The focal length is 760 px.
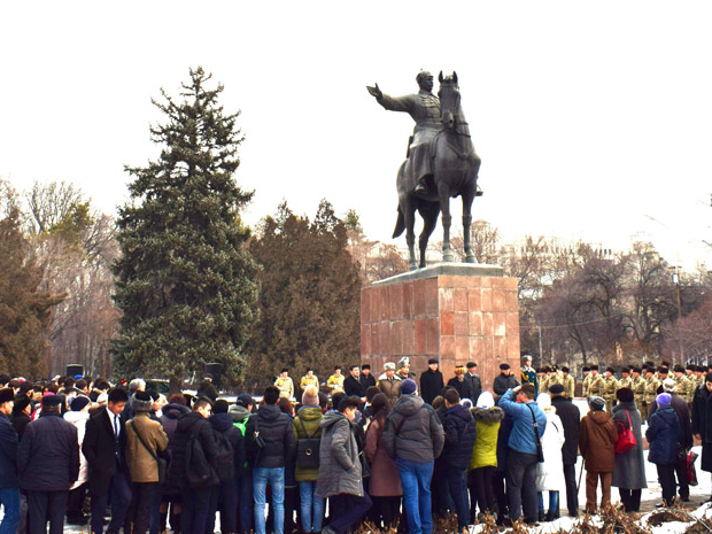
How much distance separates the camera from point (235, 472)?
7938 mm

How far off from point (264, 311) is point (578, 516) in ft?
100

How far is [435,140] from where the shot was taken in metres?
13.7

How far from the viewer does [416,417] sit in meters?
7.72

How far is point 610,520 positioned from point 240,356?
25138 mm

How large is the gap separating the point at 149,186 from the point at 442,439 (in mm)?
25634

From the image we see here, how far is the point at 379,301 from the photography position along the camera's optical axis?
15.2m

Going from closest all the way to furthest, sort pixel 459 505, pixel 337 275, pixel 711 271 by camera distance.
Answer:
pixel 459 505
pixel 337 275
pixel 711 271

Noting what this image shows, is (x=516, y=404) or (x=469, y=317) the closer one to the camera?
(x=516, y=404)

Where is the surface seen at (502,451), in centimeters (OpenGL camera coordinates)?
(166, -210, -864)

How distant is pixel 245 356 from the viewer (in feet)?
104

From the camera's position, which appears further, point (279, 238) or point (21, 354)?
point (279, 238)

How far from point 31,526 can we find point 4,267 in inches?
1065

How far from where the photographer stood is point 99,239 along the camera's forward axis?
170 ft

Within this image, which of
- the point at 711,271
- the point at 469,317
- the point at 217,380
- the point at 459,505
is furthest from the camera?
the point at 711,271

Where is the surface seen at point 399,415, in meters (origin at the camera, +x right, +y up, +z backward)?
(0.44, -1.52, -7.78)

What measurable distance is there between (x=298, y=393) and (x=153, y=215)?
37.4 feet

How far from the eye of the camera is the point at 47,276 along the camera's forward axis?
4084 cm

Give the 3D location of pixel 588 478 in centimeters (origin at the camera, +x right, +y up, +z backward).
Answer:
(274, -249, -897)

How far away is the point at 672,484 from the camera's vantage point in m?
9.80

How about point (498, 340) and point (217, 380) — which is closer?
point (498, 340)

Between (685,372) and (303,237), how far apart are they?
2498 centimetres

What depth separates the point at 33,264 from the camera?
34.1 metres
